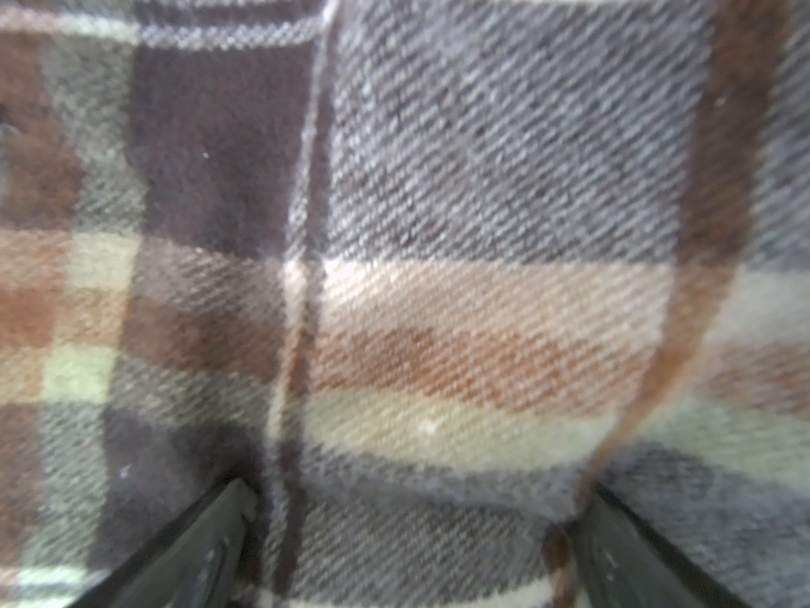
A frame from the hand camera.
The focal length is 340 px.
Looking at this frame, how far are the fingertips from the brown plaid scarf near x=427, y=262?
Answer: 6.4 centimeters.
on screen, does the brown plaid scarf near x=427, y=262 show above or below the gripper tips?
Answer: Above.
